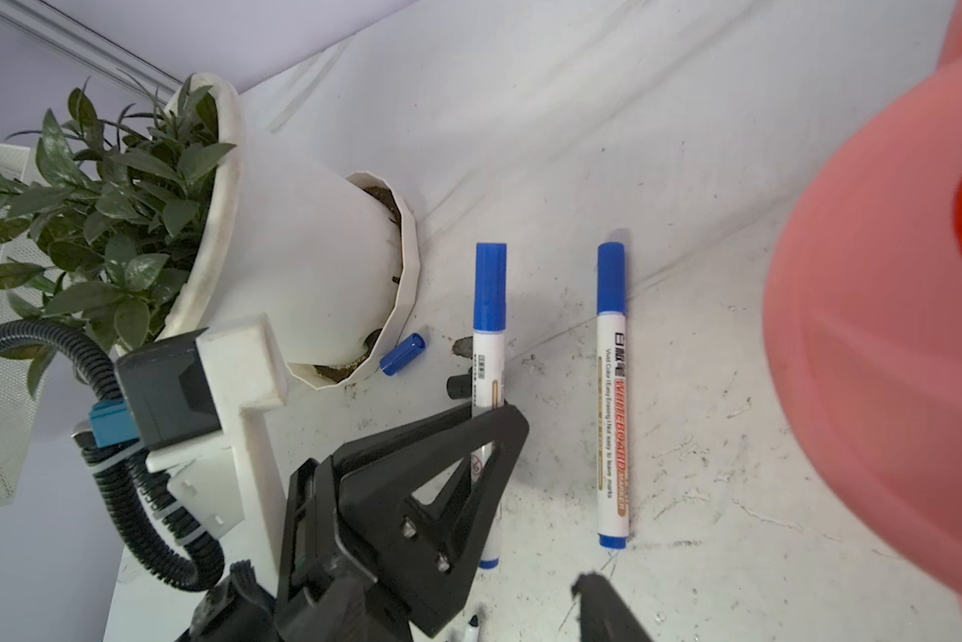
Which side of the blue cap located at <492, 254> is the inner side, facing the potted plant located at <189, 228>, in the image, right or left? left
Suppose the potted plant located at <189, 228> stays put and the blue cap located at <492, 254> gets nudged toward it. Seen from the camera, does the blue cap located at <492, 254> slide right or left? left
